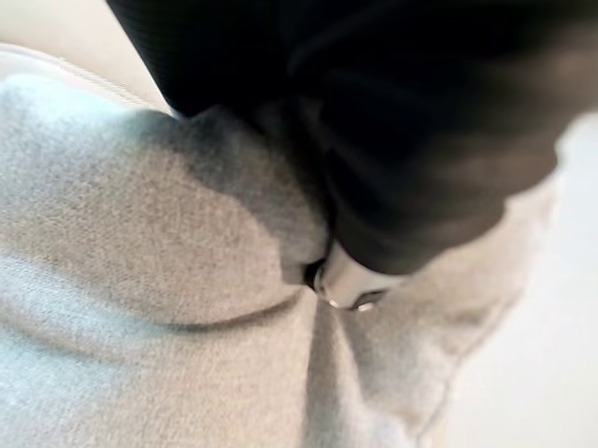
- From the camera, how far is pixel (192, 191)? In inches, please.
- I'd estimate 3.0 inches.
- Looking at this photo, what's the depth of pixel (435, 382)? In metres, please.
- About 0.114 metres.
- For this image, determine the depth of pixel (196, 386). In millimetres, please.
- Estimated at 85 millimetres.
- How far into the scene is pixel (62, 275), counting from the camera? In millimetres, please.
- Depth: 77 millimetres.
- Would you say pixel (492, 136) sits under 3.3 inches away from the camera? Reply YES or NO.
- YES
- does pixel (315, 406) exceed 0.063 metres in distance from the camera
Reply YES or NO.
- YES
